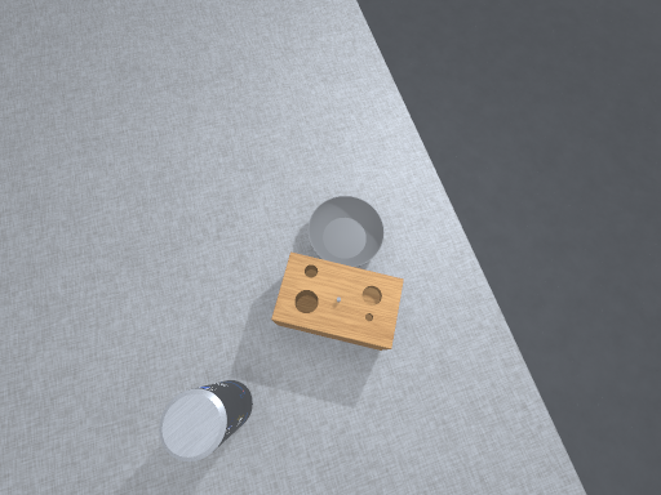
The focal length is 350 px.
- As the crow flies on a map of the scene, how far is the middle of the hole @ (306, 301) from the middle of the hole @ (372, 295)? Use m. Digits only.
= 0.071
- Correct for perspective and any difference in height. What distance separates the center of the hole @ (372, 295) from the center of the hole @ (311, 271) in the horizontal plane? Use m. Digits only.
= 0.072
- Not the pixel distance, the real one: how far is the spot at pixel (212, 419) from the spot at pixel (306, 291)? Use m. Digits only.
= 0.159
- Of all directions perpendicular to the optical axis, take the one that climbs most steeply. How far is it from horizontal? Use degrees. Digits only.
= 18
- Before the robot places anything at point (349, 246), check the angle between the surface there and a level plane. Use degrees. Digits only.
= 0
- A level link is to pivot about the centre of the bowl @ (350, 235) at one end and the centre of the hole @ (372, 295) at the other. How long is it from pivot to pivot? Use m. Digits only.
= 0.092
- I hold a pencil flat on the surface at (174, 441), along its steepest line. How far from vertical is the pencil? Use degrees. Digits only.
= 89
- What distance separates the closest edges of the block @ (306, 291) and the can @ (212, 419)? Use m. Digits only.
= 0.076
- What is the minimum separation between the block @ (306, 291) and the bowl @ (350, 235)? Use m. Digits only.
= 0.006
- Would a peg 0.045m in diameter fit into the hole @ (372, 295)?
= no
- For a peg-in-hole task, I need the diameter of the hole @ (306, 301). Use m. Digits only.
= 0.026
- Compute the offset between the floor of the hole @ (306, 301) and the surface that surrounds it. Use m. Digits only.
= 0.035
